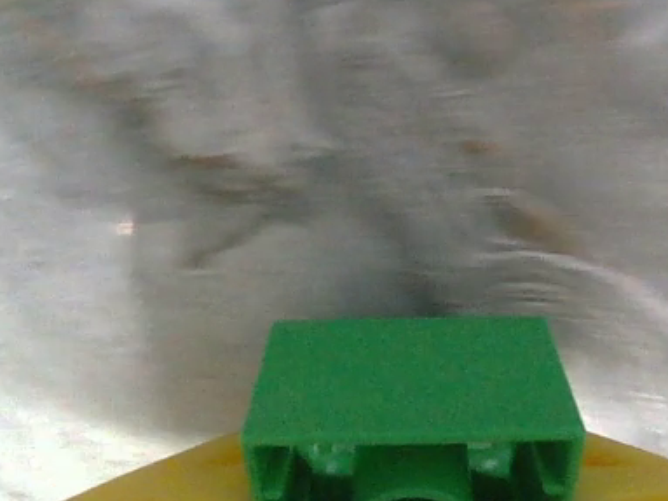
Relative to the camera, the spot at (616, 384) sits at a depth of 9.9 cm.
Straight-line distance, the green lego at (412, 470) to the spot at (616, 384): 4.2 cm.
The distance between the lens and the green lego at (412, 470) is 7.4 cm.
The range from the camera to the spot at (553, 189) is 8.3 cm.
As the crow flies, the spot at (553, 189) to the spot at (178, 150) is 4.5 cm.
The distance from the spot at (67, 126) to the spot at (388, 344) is 4.3 cm.
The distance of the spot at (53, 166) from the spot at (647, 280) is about 7.6 cm.
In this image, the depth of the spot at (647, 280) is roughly 9.0 cm.
